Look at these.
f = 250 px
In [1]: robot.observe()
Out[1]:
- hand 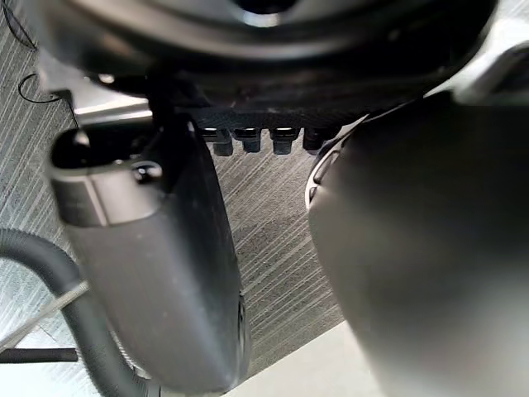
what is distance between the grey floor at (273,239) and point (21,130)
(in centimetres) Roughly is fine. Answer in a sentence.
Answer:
The vector from the grey floor at (273,239) to point (21,130) has a length of 78 cm.
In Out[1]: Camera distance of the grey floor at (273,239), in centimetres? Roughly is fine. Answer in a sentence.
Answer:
The camera is separated from the grey floor at (273,239) by 69 cm.
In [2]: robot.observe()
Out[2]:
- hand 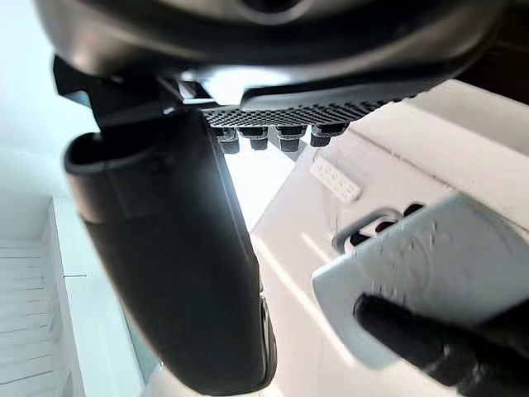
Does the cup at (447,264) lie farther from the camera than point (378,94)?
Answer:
yes
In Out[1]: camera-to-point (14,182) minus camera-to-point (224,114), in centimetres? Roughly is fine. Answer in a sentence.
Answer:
From the camera, point (14,182) is more distant than point (224,114) by 69 cm.
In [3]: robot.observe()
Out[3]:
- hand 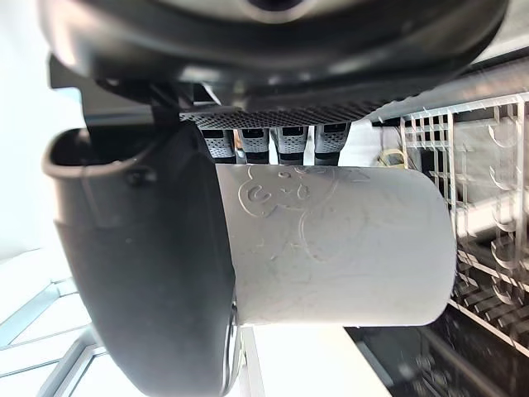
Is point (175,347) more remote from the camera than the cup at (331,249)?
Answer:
no
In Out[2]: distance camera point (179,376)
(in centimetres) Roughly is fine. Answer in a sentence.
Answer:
Seen from the camera, point (179,376) lies at a depth of 7 cm.
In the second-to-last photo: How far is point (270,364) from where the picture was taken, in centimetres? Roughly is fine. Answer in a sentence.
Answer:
The camera is separated from point (270,364) by 9 cm.
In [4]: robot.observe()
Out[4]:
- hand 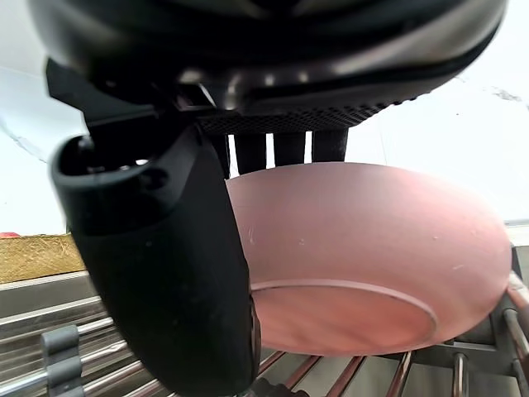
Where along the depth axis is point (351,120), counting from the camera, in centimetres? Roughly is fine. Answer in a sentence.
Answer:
In this image, the depth of point (351,120) is roughly 8 cm.
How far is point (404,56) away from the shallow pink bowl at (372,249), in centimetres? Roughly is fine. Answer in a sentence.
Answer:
A straight line from point (404,56) to the shallow pink bowl at (372,249) would be 6 cm long.
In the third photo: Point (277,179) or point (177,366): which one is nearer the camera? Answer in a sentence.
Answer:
Between point (277,179) and point (177,366), the lens is nearest to point (177,366).
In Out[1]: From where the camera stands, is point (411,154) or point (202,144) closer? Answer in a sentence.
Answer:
Depth-wise, of point (411,154) and point (202,144), the nearer is point (202,144).
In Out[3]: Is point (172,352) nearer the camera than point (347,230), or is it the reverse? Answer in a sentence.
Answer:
In the depth comparison of point (172,352) and point (347,230), the closer one is point (172,352).
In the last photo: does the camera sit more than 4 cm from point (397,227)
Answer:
yes
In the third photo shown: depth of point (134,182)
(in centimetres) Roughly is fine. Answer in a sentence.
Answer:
Looking through the camera, point (134,182) is about 5 cm away.
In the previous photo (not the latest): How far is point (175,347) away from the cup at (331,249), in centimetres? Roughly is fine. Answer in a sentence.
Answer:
distance from point (175,347) to the cup at (331,249) is roughly 5 cm
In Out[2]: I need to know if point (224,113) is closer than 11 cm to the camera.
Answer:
yes
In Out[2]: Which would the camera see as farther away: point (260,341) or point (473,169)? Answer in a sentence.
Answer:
Of the pair point (260,341) and point (473,169), the one farther out is point (473,169).
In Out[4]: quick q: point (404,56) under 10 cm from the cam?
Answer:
yes
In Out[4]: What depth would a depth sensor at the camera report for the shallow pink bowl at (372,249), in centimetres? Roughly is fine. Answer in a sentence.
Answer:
Looking through the camera, the shallow pink bowl at (372,249) is about 9 cm away.
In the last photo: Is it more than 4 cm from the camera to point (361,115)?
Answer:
yes
